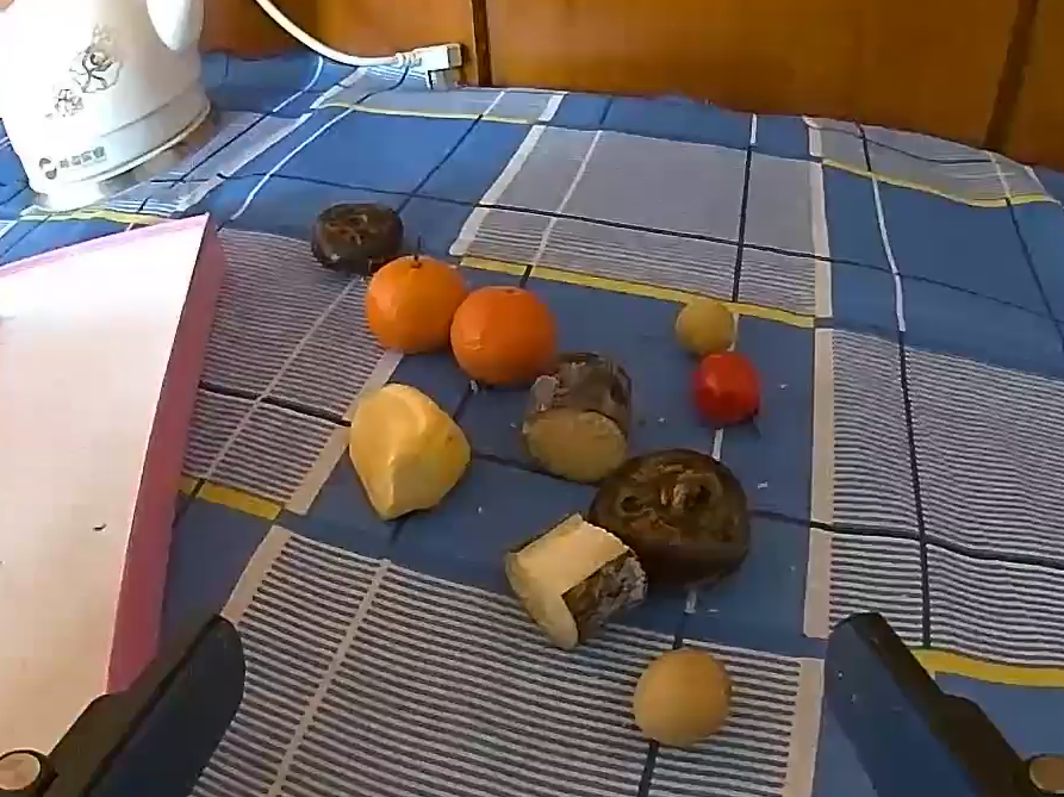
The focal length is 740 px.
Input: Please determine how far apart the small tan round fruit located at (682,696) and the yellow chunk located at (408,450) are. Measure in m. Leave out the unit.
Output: 0.11
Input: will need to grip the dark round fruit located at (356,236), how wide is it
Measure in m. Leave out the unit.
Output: 0.05
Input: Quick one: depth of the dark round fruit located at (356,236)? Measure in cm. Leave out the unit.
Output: 32
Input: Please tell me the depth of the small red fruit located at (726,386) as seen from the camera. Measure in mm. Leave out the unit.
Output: 260
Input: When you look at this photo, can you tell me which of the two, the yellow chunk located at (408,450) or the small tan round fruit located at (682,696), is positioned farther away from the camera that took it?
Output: yellow chunk
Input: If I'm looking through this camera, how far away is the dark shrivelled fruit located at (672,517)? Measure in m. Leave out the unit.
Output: 0.21
